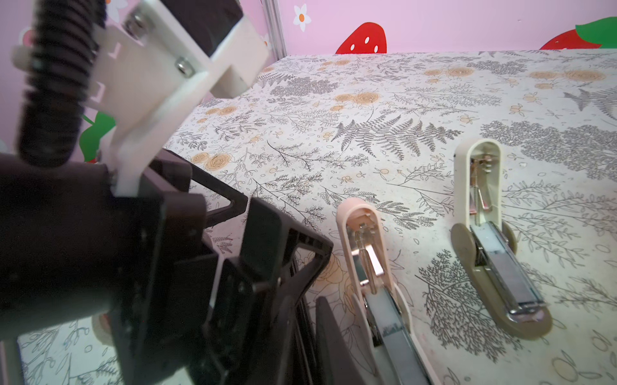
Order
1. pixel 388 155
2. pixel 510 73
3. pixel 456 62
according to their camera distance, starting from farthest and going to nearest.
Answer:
pixel 456 62
pixel 510 73
pixel 388 155

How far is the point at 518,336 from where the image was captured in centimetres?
12.1

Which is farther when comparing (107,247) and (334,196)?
(334,196)

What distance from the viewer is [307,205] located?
0.740 ft

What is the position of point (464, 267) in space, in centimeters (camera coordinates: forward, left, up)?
(15.2, -11.3, -5.4)

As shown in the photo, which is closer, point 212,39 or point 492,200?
point 212,39

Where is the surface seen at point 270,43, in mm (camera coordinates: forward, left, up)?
(715, 115, 445)

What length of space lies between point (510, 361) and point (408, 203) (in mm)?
114

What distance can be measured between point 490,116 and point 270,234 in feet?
1.090

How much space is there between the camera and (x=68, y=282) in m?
0.065

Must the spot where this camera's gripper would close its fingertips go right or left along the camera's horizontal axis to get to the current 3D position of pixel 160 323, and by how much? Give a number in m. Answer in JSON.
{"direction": "left", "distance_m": 0.045}

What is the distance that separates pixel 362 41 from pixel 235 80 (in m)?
0.615

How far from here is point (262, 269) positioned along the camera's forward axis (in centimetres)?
7.6

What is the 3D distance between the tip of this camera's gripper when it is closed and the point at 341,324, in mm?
66

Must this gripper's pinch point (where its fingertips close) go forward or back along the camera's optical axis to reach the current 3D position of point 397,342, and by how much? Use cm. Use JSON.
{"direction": "forward", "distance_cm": 2.3}

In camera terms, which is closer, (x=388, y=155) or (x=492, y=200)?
(x=492, y=200)

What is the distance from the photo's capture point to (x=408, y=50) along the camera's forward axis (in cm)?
53.2

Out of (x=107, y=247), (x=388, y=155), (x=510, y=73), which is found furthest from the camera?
(x=510, y=73)

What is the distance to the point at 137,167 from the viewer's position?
7.6 cm

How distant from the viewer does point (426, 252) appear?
16.7 cm

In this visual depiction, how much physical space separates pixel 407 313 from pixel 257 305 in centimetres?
9.5

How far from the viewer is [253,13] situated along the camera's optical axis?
0.644 meters

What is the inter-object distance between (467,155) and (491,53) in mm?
432

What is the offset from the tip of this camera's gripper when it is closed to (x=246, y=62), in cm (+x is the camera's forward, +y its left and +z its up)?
(0.2, 2.5, 10.2)

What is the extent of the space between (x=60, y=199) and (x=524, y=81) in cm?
49.3

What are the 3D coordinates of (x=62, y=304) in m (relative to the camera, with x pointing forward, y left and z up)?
(0.067, 0.075, -0.034)

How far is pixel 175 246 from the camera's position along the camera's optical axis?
6.6 centimetres
